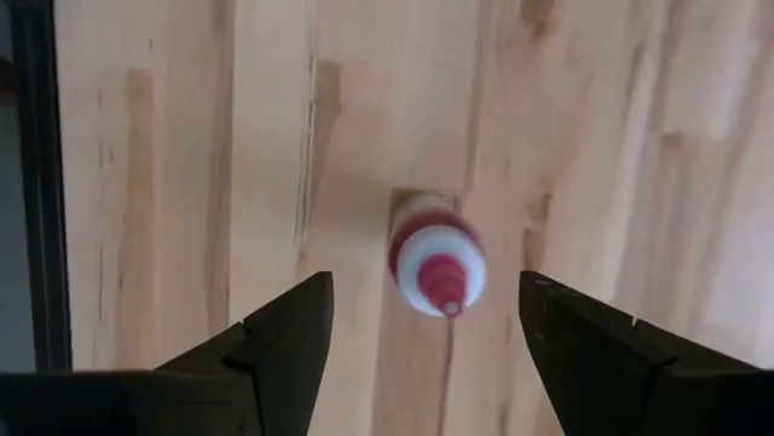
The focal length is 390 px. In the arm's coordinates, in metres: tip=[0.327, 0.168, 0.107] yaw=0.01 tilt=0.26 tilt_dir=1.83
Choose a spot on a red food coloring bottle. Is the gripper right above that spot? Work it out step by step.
Red food coloring bottle: pixel (437, 262)
Spot straight below the gripper: (431, 282)
Offset right in the image ≈ 0.001 m
Offset up in the image ≈ 0.005 m
Image right, in the arm's axes = (cos(yaw), sin(yaw)) = (cos(0.01), sin(0.01)) = (1.000, 0.010)
Image up, in the arm's axes = (-sin(yaw), cos(yaw)) = (-0.010, 1.000)
Move = offset right · image right + offset up · image up = 0.001 · (1.000, 0.010) + 0.005 · (-0.010, 1.000) = (0.001, 0.005) m
Goal = tip + move = (0.327, 0.168) + (0.001, 0.005) = (0.328, 0.173) m
Distance to move = √(0.001² + 0.005²) = 0.005 m
Lined up (within 0.02 m)? 0.005 < 0.02, so yes
